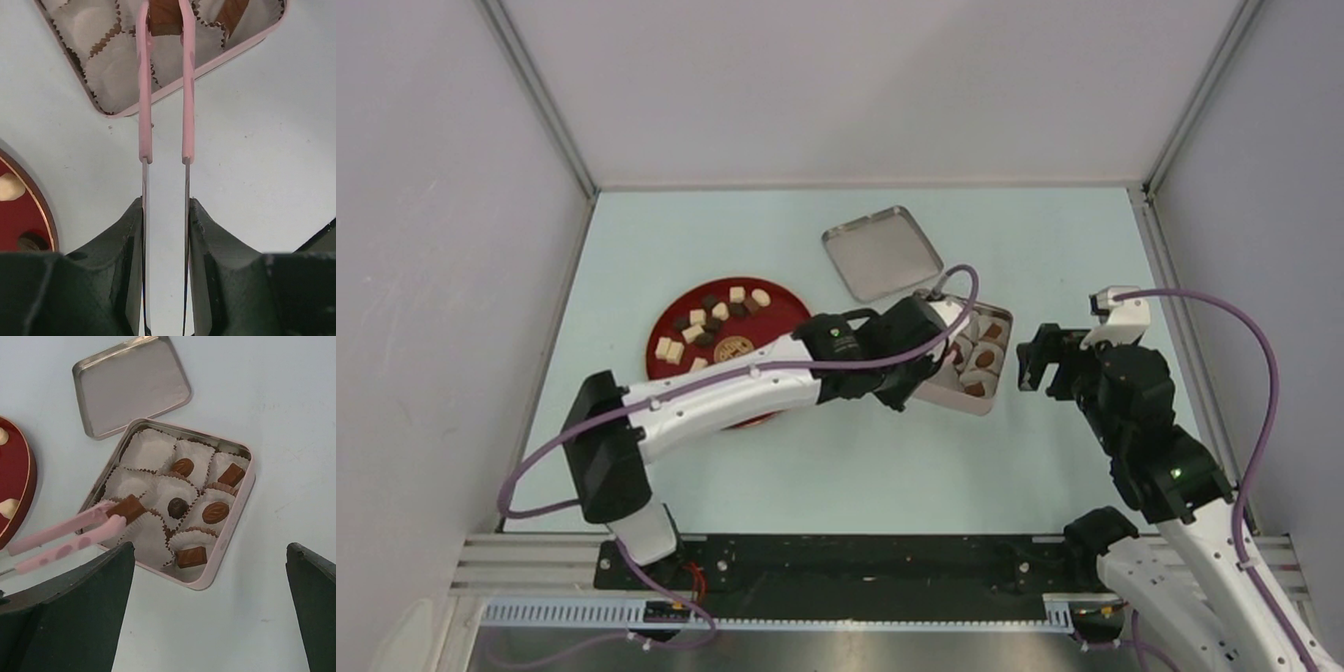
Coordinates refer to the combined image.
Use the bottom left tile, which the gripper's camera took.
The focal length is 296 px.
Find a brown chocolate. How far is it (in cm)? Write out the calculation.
Location: (127, 508)
Edge pixels: (119, 502), (132, 520)
Apparent size = sqrt((132 - 119)^2 + (520 - 502)^2) = 22 px
Physical size: about 2.3 cm
Distance = focal length * physical size / apparent size = 296 * 2.3 / 22 = 30.9 cm
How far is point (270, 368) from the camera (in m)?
0.461
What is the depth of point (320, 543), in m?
0.354
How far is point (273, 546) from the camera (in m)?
0.363
